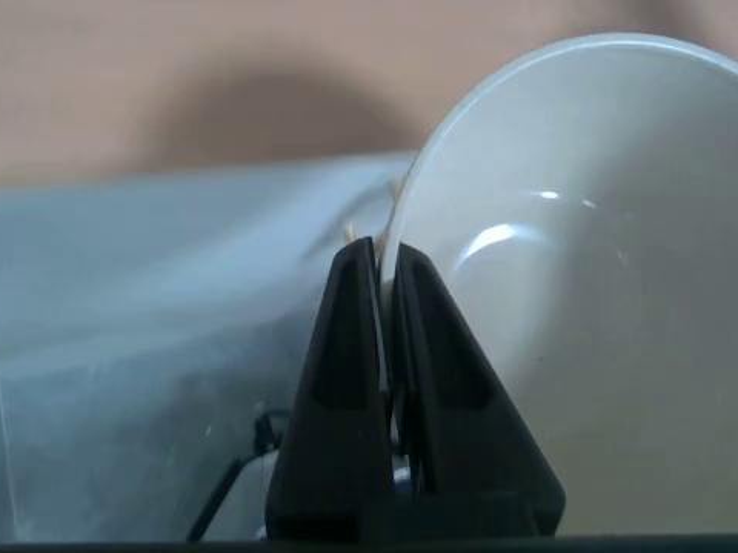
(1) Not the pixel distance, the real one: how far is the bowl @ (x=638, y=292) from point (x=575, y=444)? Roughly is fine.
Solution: roughly 5cm
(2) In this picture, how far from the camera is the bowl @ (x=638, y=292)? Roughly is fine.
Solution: 16cm or so.
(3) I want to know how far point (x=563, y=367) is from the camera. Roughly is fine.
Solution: It's about 16cm away.
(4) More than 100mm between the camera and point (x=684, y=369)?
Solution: Yes
